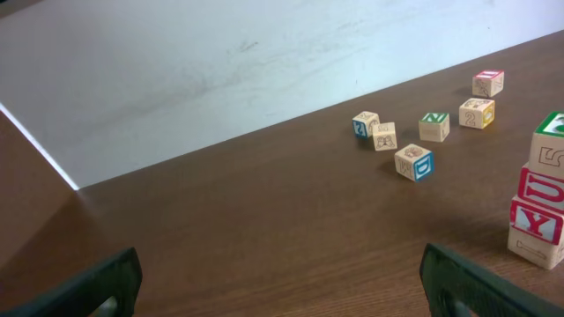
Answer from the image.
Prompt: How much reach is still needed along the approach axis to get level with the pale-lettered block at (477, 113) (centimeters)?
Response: 29.4 centimeters.

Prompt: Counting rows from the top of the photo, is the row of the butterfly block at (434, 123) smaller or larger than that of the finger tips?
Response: Smaller.

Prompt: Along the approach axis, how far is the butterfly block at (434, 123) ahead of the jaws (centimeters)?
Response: 29.3 centimeters.

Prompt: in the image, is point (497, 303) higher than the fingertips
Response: No.

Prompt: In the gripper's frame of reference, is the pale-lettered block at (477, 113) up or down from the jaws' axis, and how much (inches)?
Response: Down: 1.5 inches.

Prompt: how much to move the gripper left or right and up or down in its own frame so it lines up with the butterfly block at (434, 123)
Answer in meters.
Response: Right: 0.202 meters, then down: 0.053 meters.

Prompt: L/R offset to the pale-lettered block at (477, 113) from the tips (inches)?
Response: Right: 10.1 inches.

